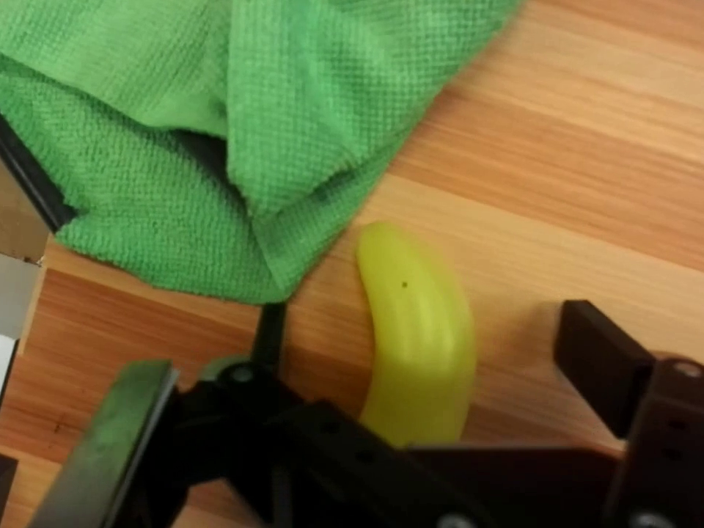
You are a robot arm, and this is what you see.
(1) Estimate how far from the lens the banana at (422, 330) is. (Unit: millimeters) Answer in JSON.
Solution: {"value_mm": 160}
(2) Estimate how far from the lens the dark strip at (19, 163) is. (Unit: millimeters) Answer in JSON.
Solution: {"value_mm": 157}
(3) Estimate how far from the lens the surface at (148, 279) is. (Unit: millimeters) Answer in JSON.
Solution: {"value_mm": 165}
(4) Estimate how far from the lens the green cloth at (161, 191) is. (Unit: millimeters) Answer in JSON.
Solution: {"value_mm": 160}
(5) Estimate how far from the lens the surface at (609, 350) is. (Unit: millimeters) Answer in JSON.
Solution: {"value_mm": 137}
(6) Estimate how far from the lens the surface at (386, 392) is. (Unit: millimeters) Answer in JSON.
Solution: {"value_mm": 163}
